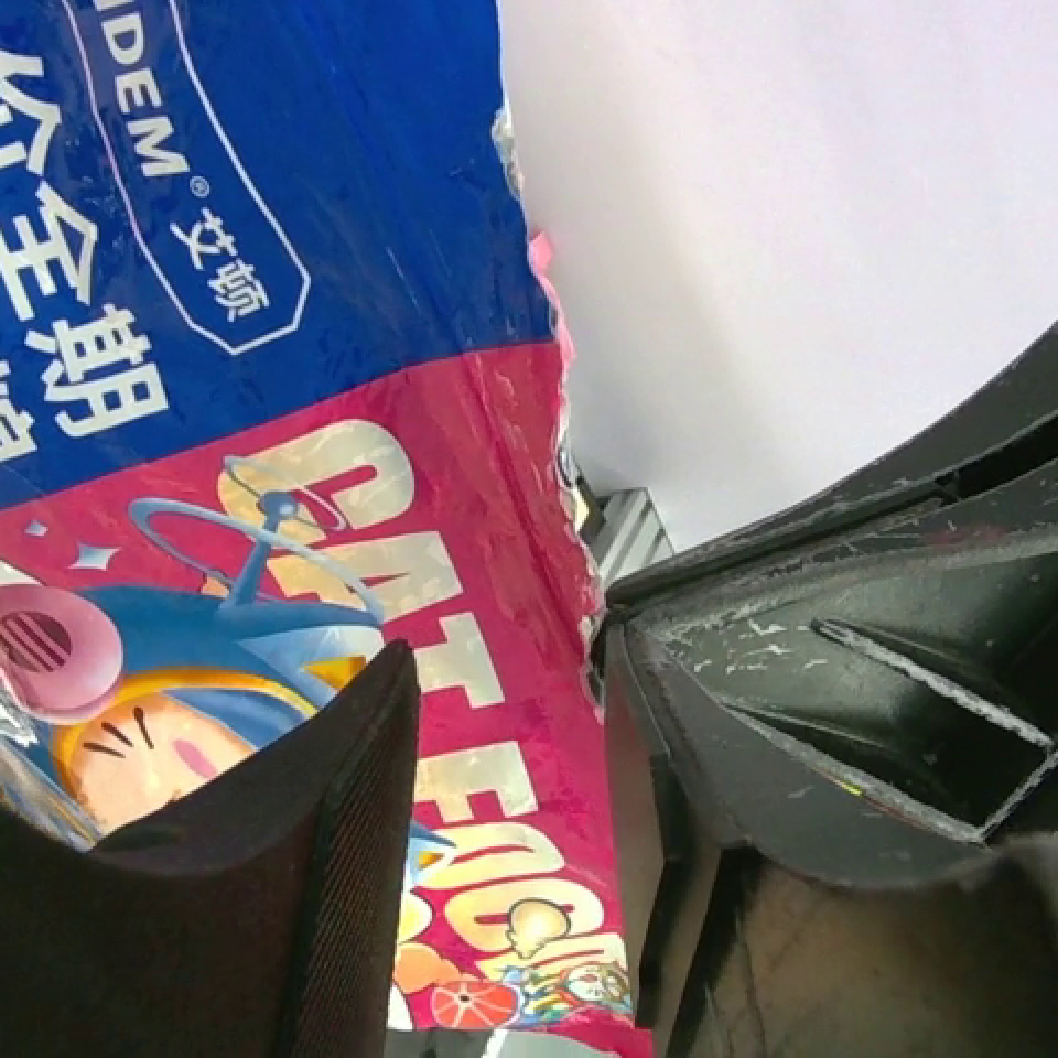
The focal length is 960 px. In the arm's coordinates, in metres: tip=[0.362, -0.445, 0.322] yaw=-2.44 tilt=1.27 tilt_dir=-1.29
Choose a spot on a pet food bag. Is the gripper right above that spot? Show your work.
Pet food bag: pixel (69, 364)
Spot straight below the gripper: (311, 661)
Error right in the picture: about -0.045 m
Error up in the picture: about 0.049 m
Picture right, in the arm's axes = (cos(yaw), sin(yaw)) = (cos(-2.44), sin(-2.44)) = (-0.764, -0.645)
Picture up, in the arm's axes = (-sin(yaw), cos(yaw)) = (0.645, -0.764)
Move = error right * picture right + error up * picture up = -0.045 * (-0.764, -0.645) + 0.049 * (0.645, -0.764) = (0.066, -0.008) m
Target = tip + move = (0.362, -0.445) + (0.066, -0.008) = (0.428, -0.453) m
Length of the move = sqrt(0.066^2 + (-0.008)^2) = 0.066 m
Lined up (within 0.02 m)? 0.066 >= 0.02, so no
